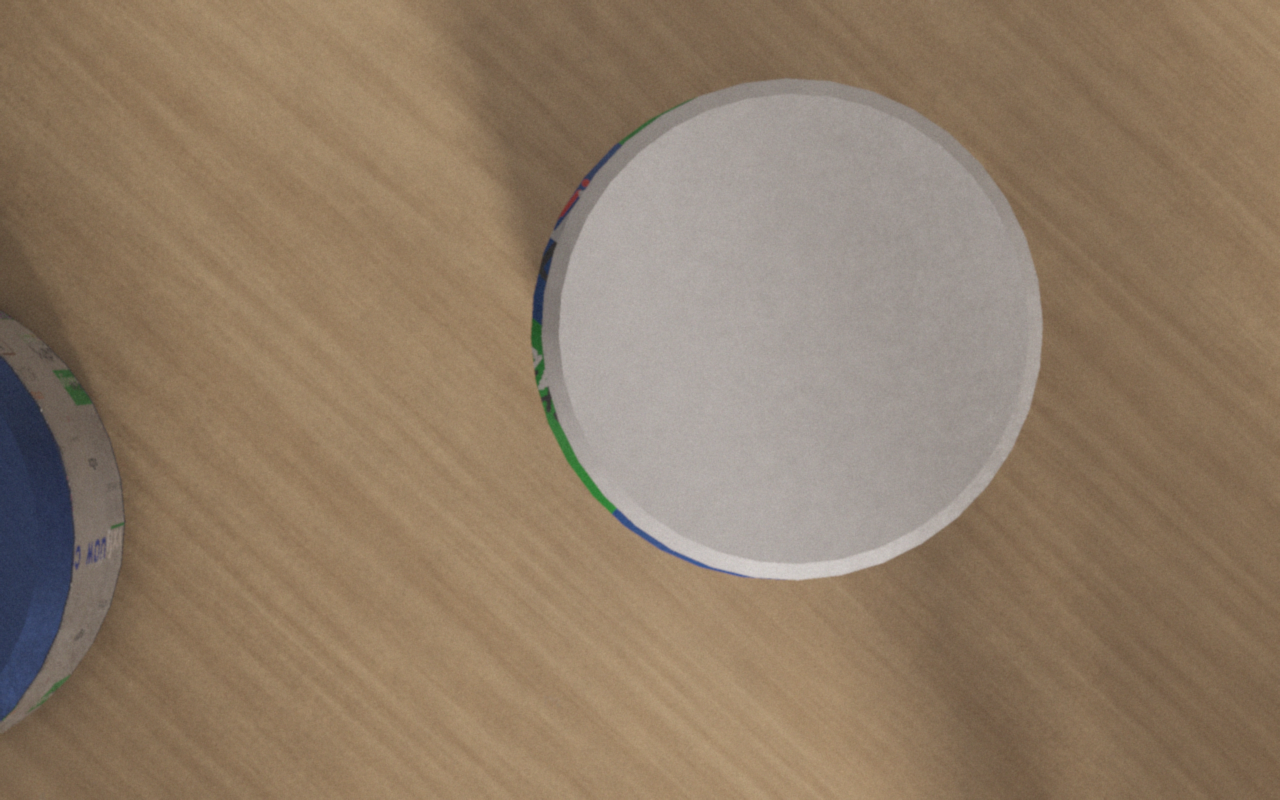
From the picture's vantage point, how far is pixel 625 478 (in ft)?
0.609

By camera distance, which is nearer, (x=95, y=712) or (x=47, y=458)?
(x=47, y=458)

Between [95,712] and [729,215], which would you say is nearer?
[729,215]

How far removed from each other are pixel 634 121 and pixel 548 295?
11.6cm

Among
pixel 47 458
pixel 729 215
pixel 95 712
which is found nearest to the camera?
pixel 729 215

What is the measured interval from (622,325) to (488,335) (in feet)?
0.377

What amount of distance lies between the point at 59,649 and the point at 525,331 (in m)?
0.094

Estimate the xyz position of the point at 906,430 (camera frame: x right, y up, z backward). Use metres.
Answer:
(0.029, -0.003, -0.185)

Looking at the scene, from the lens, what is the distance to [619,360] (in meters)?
0.185

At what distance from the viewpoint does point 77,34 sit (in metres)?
0.296

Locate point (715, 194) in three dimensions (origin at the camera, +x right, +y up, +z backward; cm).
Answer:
(0.8, 2.3, -18.5)

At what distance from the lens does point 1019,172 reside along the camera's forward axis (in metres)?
0.296

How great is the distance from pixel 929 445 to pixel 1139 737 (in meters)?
0.138

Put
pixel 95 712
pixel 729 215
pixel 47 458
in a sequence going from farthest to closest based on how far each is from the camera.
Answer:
pixel 95 712, pixel 47 458, pixel 729 215

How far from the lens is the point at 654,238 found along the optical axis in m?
0.185

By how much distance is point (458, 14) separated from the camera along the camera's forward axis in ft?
0.970

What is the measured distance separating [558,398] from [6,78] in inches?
6.30

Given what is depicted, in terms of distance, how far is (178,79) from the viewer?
296 millimetres

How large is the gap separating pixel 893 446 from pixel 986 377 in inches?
0.50

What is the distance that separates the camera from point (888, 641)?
299 millimetres

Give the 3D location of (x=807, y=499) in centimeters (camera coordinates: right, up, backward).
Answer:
(1.8, -1.1, -18.6)

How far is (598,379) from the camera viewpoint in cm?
18.5
